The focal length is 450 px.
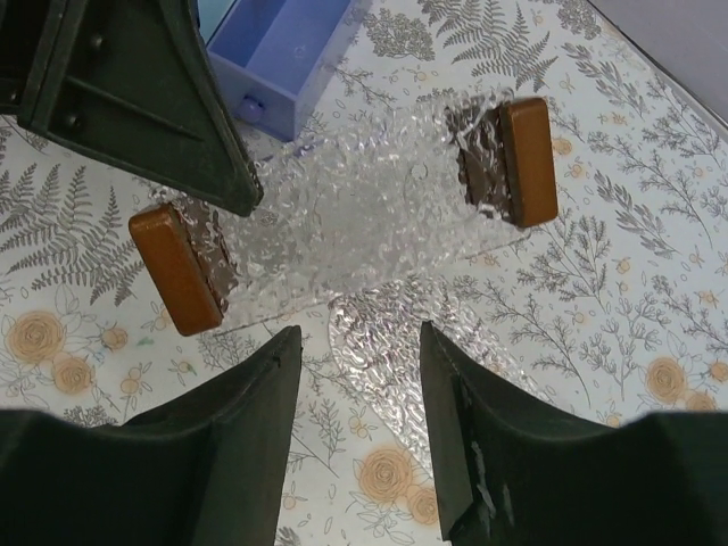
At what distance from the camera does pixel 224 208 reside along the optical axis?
19.2cm

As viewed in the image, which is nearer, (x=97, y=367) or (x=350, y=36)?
(x=97, y=367)

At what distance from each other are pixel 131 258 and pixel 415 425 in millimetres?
265

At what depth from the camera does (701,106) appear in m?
0.46

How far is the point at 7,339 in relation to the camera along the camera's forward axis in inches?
13.15

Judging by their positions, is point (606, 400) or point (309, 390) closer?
point (309, 390)

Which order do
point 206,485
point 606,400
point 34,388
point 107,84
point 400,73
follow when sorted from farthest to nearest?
point 400,73 > point 606,400 > point 34,388 > point 107,84 > point 206,485

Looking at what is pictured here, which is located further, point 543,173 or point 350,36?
point 350,36

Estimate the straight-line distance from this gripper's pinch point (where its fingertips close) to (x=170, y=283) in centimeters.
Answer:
9.7

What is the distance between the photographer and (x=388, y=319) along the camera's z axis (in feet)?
1.22

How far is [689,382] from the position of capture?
399 millimetres

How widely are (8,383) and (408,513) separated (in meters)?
0.32

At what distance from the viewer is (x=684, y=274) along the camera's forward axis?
417mm

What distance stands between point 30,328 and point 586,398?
45.5 centimetres

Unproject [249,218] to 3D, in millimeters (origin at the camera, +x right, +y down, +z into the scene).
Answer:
(-52, -27, 202)

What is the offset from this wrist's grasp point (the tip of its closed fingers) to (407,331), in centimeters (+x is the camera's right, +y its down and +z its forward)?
(3.7, 2.6, 22.4)

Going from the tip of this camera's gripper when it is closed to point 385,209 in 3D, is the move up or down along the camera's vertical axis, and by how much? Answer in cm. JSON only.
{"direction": "up", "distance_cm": 5.1}

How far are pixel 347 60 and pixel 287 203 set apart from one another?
266mm

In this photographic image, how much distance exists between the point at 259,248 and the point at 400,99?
266 mm

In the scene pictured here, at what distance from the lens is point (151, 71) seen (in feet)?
0.54

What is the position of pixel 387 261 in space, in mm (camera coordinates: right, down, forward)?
(11, -8, 219)

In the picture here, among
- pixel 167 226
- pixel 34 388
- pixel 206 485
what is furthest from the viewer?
pixel 34 388

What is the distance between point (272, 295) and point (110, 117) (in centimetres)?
9.8

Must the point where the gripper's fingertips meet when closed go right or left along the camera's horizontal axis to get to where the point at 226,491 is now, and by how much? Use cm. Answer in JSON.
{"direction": "left", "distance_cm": 2.0}

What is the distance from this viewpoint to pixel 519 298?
39.2 centimetres

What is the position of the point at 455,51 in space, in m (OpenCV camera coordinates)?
(0.087, -0.217, 0.426)

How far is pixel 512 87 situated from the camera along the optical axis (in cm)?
42.7
